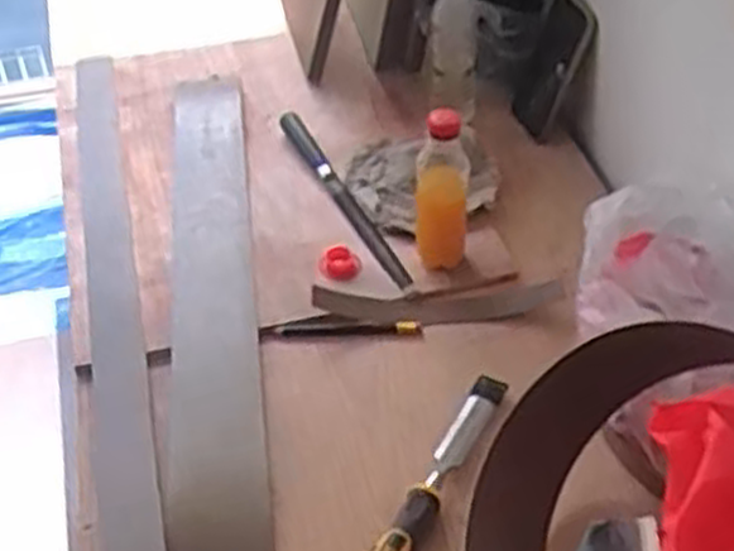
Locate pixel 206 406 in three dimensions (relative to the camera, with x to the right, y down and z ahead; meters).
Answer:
(-0.150, 0.123, 0.949)

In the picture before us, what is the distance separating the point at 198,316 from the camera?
1.023 metres

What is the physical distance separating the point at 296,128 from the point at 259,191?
0.288 feet

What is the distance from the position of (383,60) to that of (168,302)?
17.78 inches

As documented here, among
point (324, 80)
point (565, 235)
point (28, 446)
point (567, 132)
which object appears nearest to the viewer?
point (565, 235)

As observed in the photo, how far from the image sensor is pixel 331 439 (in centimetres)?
91.7

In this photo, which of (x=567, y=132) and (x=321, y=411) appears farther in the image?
(x=567, y=132)

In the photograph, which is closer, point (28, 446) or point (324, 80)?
point (324, 80)

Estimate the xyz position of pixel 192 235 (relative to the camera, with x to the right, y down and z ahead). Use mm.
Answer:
(-189, -43, 1093)

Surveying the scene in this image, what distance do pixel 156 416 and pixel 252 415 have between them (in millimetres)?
89

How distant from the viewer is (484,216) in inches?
43.39

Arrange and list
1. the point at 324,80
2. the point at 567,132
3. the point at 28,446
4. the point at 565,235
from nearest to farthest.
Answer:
1. the point at 565,235
2. the point at 567,132
3. the point at 324,80
4. the point at 28,446

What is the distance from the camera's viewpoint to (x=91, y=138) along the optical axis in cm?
123.0

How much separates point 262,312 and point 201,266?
98 mm

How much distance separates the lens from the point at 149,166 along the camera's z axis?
1.184 m

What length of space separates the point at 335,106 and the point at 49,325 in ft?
3.181

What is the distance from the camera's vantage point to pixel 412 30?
1246 millimetres

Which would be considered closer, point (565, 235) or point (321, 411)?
point (321, 411)

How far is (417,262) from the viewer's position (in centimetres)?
104.5

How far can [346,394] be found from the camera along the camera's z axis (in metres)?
0.949

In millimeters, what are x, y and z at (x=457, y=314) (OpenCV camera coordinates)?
(90, 38, 1010)

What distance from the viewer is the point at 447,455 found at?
869 millimetres

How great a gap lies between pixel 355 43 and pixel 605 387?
0.630m
